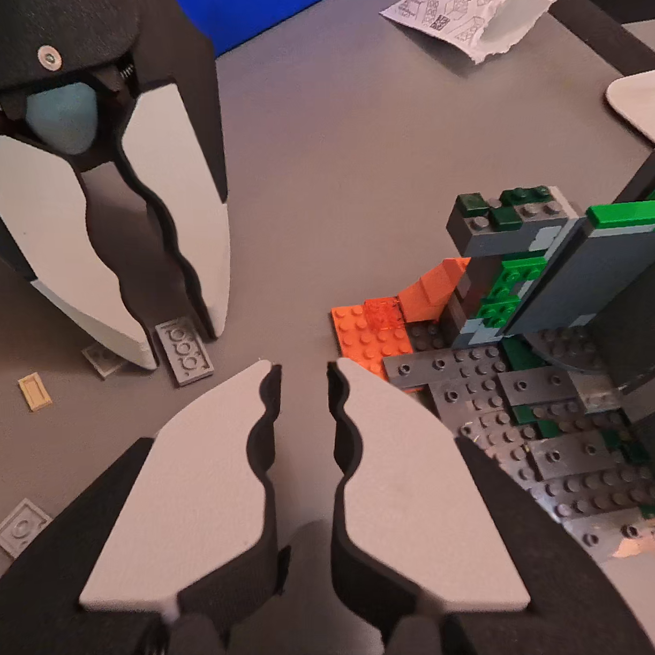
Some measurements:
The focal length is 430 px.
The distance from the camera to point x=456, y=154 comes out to 29.3cm.
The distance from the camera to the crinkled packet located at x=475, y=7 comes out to 35.2cm.
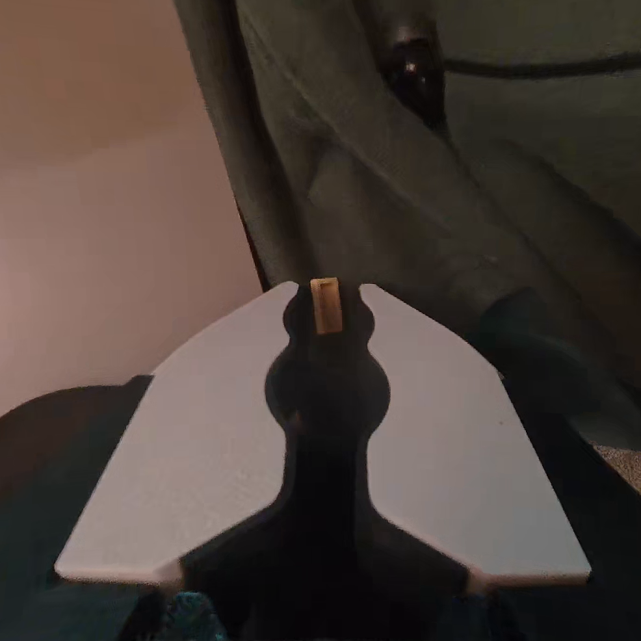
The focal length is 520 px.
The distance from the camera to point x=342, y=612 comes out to 14.0cm.
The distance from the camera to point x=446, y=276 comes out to 14.0cm.
